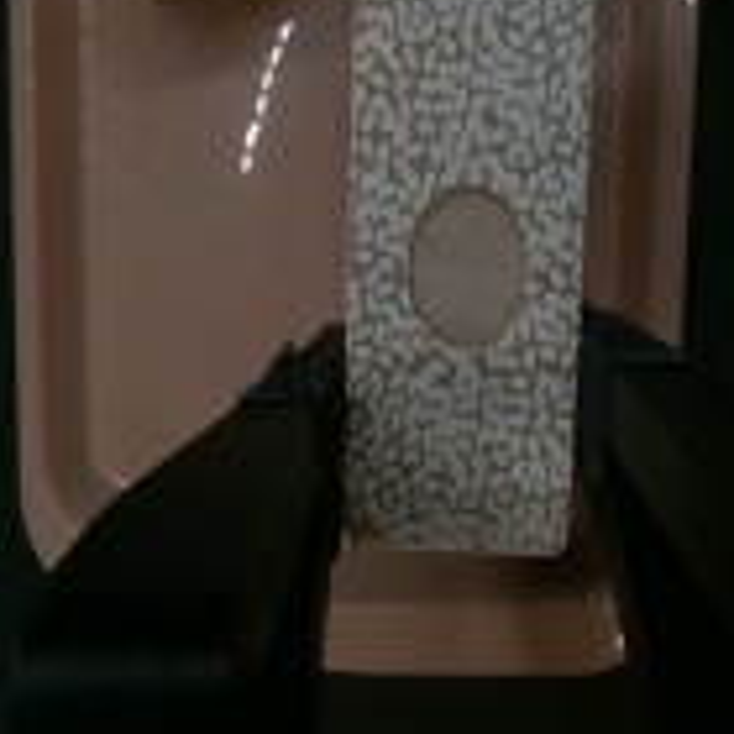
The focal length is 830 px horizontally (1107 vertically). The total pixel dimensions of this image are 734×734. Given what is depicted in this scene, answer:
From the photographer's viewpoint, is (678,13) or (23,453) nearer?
(678,13)

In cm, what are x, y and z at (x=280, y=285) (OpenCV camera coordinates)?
(-1.8, -1.3, 17.5)

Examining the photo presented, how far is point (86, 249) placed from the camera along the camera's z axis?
0.608 feet

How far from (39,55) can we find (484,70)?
106 mm

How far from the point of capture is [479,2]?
109mm

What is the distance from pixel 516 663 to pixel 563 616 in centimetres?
1.2

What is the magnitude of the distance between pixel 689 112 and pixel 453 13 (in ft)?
0.20

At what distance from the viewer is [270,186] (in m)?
0.17

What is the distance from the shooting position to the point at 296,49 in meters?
0.17

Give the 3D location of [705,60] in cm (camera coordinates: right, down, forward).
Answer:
(6.6, -4.5, 15.3)

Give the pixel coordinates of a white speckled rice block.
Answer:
(474, 243)

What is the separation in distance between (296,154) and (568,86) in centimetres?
7.3

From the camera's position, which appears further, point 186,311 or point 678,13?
point 186,311

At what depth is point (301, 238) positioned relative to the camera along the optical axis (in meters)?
0.17

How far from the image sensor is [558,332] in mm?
116

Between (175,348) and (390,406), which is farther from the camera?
(175,348)

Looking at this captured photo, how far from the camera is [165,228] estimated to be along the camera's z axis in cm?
18.0

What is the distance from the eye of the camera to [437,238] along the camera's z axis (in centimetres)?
11.5

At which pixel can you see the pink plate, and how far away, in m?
(196, 270), 0.180 m
